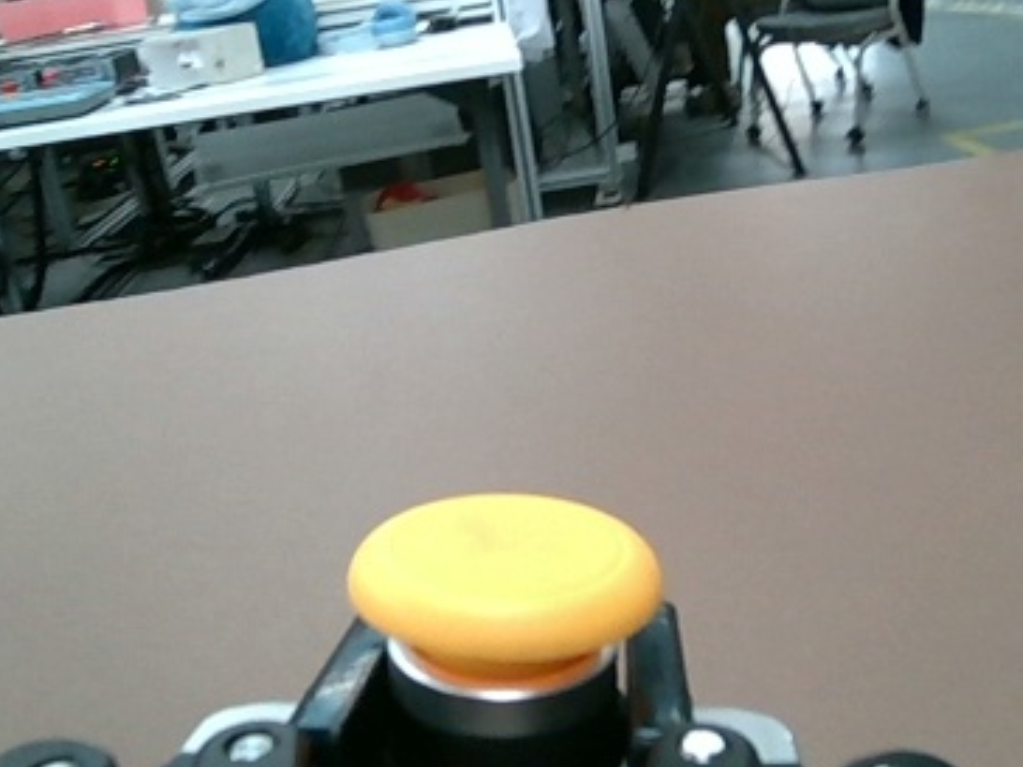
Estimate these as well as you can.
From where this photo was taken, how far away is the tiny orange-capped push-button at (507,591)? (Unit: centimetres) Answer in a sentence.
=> In camera coordinates, the tiny orange-capped push-button at (507,591) has a depth of 12.1 cm.
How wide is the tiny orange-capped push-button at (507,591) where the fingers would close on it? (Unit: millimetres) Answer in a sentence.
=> Width-wise, the tiny orange-capped push-button at (507,591) comes in at 36 mm.
